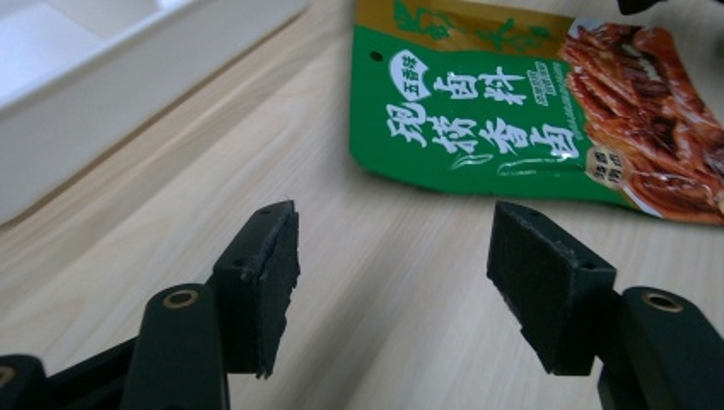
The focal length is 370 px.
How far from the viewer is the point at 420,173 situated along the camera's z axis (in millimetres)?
169

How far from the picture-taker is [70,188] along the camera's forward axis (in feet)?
0.508

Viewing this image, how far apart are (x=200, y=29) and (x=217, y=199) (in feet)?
0.244

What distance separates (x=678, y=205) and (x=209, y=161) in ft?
0.767

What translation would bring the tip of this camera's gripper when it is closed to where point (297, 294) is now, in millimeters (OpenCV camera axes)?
(-35, 28, 34)

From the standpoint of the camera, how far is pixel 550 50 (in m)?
0.235

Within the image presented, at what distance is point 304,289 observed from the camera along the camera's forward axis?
0.489 ft

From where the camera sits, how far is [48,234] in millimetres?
145

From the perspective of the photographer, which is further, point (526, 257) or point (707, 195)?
point (707, 195)

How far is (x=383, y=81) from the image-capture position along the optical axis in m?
0.193

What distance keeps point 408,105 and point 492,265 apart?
11.0cm

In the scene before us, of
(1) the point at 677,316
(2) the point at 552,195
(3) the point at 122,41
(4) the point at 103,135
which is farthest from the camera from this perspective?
(2) the point at 552,195

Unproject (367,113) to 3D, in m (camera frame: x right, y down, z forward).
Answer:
(0.003, -0.044, 0.177)

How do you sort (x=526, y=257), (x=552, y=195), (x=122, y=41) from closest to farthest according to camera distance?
(x=526, y=257), (x=122, y=41), (x=552, y=195)

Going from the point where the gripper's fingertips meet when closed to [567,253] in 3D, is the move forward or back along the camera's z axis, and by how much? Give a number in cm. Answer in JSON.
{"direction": "back", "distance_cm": 3.9}

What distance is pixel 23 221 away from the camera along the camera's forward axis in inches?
5.74

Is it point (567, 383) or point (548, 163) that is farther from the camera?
point (548, 163)

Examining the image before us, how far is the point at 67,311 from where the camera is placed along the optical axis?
13.3 centimetres

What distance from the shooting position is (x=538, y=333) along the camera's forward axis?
81 millimetres

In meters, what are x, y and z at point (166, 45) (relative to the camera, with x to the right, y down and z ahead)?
(-0.080, -0.065, 0.150)

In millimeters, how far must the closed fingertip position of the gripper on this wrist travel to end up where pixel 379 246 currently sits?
50

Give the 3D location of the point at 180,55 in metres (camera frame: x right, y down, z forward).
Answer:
(-0.079, -0.065, 0.160)

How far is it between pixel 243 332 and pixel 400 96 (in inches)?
5.98

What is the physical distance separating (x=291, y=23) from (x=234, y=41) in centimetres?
5.2

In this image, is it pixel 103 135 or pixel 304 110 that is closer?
pixel 103 135

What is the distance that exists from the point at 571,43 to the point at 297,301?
238 mm

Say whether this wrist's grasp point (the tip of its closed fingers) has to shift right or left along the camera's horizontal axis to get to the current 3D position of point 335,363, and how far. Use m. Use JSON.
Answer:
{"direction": "left", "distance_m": 0.019}
